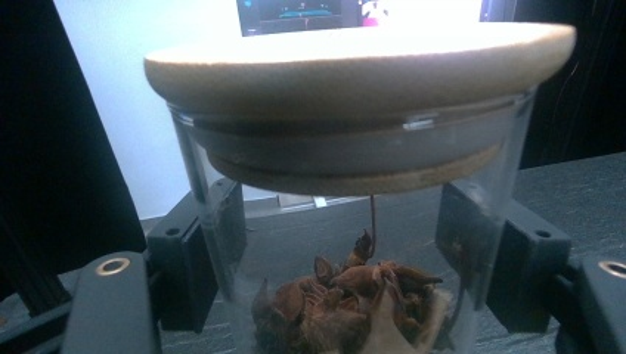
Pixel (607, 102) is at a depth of 104.9 cm.
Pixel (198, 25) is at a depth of 121.2 cm.
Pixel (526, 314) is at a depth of 7.5 cm.
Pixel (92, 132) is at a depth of 101.2 cm.
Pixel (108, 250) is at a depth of 110.8 cm.
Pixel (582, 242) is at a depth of 41.5 cm.
